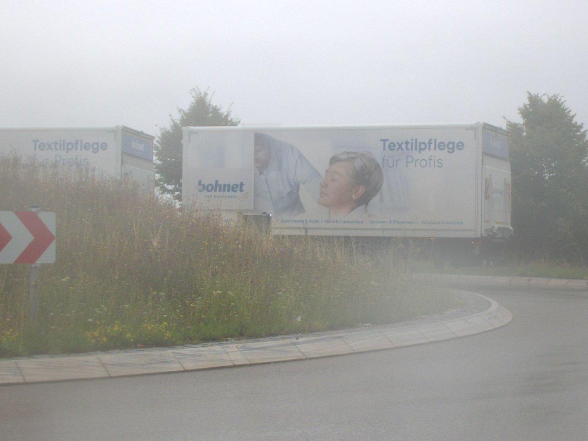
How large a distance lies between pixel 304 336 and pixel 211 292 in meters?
2.05

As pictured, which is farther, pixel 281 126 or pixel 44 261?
pixel 281 126

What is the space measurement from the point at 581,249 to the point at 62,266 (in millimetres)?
32596

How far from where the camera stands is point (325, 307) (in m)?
15.7

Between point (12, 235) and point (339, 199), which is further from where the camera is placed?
point (339, 199)

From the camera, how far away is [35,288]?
1551 centimetres

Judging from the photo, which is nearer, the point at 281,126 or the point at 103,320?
the point at 103,320

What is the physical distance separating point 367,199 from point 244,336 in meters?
18.7

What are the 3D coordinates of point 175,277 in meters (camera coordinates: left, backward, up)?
(1.37, -16.79, -0.65)

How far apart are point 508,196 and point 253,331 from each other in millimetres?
17993

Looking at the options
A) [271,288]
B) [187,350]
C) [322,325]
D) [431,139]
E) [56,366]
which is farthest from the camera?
[431,139]

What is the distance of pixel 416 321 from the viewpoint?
17463 mm

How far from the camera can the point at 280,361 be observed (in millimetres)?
13502

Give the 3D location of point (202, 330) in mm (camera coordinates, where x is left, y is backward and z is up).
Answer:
(888, -14185, -1064)

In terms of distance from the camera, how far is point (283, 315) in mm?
16025

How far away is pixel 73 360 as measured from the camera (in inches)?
547

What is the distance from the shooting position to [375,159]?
33001mm

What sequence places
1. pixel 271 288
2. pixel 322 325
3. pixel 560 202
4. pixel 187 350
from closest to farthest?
pixel 187 350
pixel 322 325
pixel 271 288
pixel 560 202

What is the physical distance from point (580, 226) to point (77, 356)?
1159 inches

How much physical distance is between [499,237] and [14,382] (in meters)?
21.5

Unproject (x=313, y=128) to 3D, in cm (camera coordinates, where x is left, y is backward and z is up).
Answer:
(-44, -3355, 209)

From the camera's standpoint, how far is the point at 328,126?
33435 mm

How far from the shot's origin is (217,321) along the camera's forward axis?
15.0 metres
